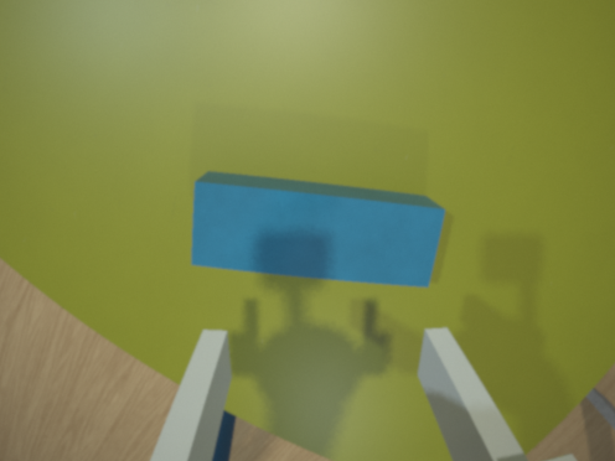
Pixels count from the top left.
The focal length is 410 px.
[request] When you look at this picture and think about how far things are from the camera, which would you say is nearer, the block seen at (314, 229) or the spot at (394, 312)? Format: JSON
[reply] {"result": "block seen at (314, 229)"}
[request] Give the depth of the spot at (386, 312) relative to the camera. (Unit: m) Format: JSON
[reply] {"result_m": 0.305}
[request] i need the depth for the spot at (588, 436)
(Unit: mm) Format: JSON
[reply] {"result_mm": 1391}
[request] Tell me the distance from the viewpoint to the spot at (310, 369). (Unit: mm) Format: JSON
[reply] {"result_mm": 319}
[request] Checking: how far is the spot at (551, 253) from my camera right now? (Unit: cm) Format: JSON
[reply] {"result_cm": 29.7}
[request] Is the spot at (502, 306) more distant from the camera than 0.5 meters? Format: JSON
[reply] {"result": false}
